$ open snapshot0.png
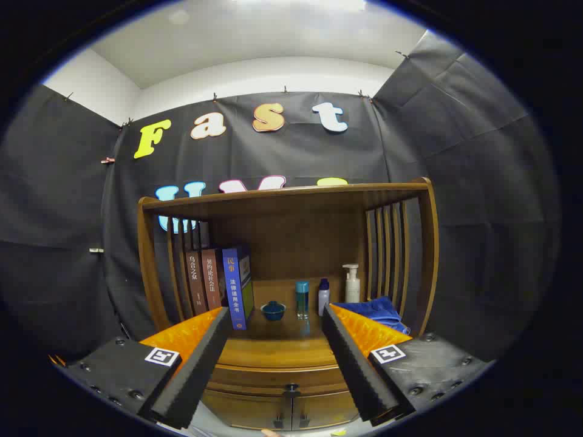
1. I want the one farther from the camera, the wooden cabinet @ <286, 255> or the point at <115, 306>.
The point at <115, 306>.
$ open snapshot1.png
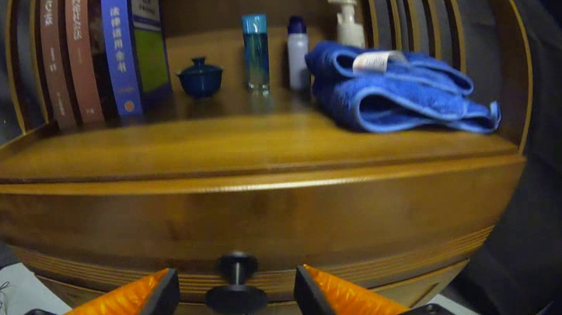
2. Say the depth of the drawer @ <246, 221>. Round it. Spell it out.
Thirteen centimetres.
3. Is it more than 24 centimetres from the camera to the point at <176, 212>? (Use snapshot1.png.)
Nope.
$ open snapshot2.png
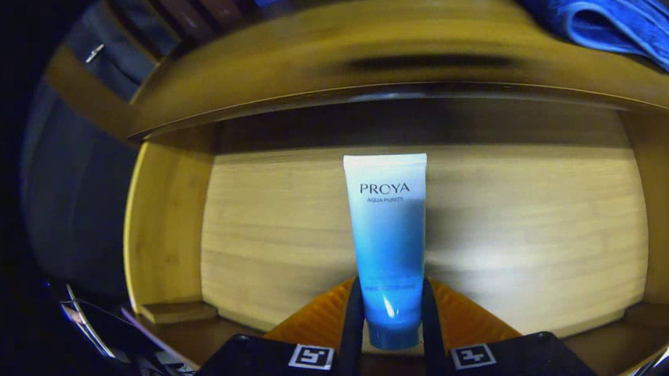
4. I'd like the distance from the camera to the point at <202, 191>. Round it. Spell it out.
Thirty-five centimetres.
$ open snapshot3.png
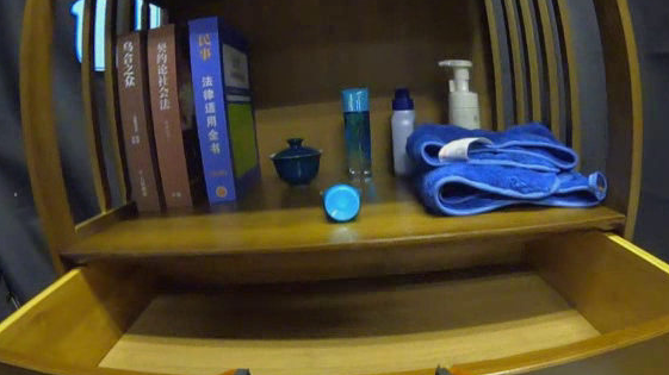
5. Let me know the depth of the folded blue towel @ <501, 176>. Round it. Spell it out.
Thirty-four centimetres.
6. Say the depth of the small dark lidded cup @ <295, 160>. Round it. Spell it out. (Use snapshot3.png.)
Fifty-three centimetres.
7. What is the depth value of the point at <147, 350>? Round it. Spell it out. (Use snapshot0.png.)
Five centimetres.
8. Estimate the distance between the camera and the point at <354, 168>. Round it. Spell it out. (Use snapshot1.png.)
Fourteen centimetres.
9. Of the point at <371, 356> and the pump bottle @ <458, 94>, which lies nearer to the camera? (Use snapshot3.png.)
The point at <371, 356>.
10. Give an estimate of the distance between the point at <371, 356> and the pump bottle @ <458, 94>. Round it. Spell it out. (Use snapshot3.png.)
Forty-one centimetres.
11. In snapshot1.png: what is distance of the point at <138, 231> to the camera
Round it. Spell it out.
Thirteen centimetres.
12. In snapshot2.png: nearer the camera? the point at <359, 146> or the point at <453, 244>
The point at <453, 244>.
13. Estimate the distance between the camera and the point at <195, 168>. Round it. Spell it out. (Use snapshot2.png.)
Thirty-four centimetres.
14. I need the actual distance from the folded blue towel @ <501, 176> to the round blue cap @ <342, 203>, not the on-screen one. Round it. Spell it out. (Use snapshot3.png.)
Fifteen centimetres.
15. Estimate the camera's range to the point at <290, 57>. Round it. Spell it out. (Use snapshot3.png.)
Sixty-one centimetres.
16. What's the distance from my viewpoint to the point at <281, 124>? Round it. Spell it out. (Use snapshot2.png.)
Thirty-three centimetres.
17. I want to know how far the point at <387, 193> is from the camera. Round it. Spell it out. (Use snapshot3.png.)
Forty-five centimetres.
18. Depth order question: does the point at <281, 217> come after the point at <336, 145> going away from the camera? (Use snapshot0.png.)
Nope.
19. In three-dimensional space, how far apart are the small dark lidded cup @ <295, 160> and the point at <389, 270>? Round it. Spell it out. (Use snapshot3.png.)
Twenty-one centimetres.
